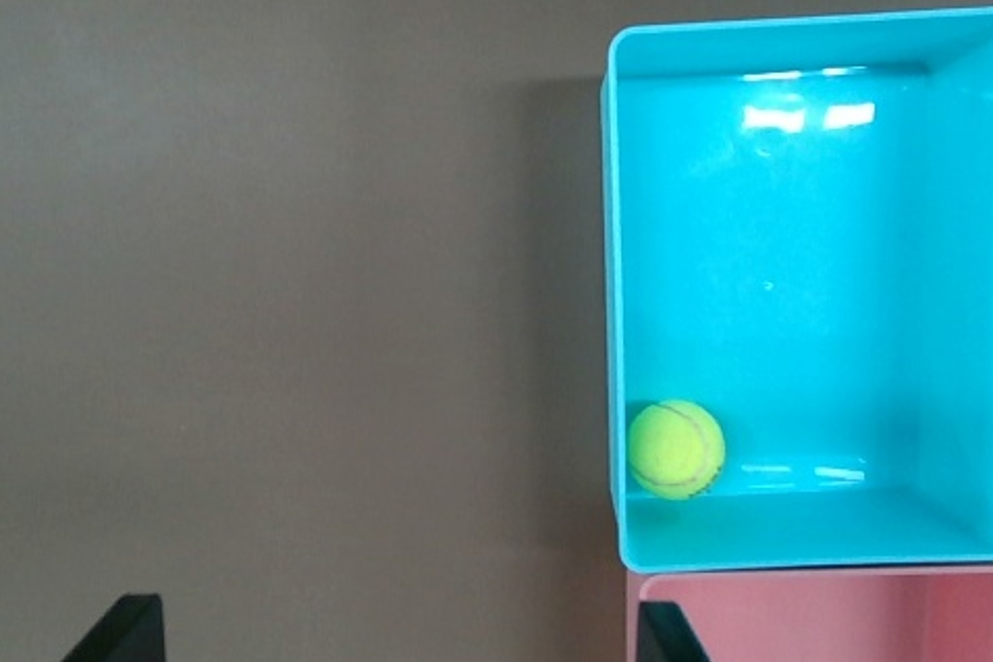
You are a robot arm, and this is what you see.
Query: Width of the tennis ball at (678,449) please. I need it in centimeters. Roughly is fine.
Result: 6 cm
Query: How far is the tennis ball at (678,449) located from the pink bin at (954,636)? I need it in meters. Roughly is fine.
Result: 0.25 m
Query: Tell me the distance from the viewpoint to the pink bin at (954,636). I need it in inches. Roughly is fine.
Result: 22 in
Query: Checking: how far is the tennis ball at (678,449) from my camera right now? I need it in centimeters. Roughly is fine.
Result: 52 cm
